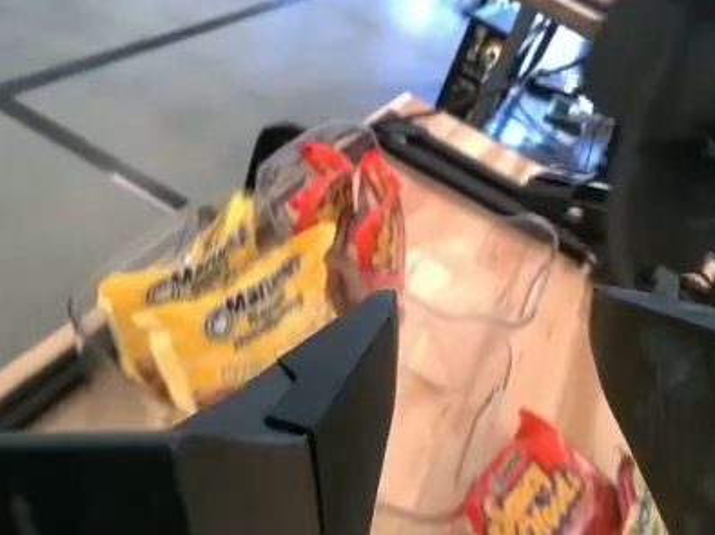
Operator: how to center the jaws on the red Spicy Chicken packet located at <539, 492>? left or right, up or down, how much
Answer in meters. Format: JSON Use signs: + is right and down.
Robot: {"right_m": 0.062, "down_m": 0.278}
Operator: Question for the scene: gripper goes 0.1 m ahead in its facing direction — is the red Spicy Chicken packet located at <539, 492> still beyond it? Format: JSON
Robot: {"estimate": true}
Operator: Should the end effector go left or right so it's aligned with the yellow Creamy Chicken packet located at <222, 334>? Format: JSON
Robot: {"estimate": "left"}
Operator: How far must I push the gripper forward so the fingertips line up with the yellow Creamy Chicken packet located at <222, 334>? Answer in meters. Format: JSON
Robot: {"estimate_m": 0.222}
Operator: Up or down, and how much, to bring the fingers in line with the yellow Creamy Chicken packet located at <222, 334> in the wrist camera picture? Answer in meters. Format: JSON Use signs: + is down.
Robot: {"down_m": 0.141}
